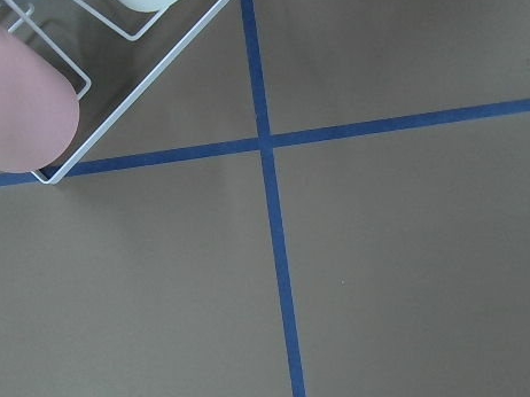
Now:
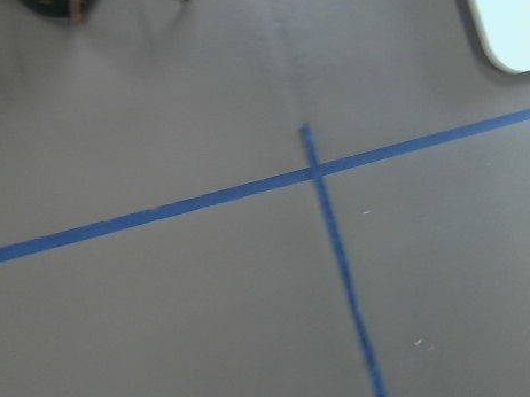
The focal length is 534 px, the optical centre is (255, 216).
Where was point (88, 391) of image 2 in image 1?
[528, 243]
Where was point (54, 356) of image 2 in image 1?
[504, 207]
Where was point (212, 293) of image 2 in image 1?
out of view
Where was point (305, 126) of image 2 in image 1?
out of view
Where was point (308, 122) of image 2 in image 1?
out of view
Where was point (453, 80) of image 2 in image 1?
out of view
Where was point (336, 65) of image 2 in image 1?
out of view
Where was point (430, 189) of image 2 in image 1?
out of view
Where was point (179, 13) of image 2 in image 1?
out of view
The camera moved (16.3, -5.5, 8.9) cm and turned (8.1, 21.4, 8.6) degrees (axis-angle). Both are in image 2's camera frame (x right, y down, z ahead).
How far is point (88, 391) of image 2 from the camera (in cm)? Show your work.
Match in image 1: (528, 243)
Lens distortion: small
Without the rotation = (528, 243) rotated by (-8.1, -21.4, -8.6) degrees = (316, 290)
Parallax in x = 316 − 88 = 228 px
Pixels from centre = 316 − 255 = 61 px
Depth = (focal length × move right − pixels from centre × move ahead) ÷ parallax = (534 × 16.3 − 61 × 8.9) ÷ 228 = (8704.2 − 542.9) ÷ 228 = 8161.3 ÷ 228 = 35.8 cm
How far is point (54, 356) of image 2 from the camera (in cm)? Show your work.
Match in image 1: (504, 207)
Lens distortion: small
Without the rotation = (504, 207) rotated by (-8.1, -21.4, -8.6) degrees = (291, 261)
Parallax in x = 291 − 54 = 237 px
Pixels from centre = 291 − 255 = 36 px
Depth = (focal length × move right − pixels from centre × move ahead) ÷ parallax = (534 × 16.3 − 36 × 8.9) ÷ 237 = (8704.2 − 320.4) ÷ 237 = 8383.8 ÷ 237 = 35.4 cm
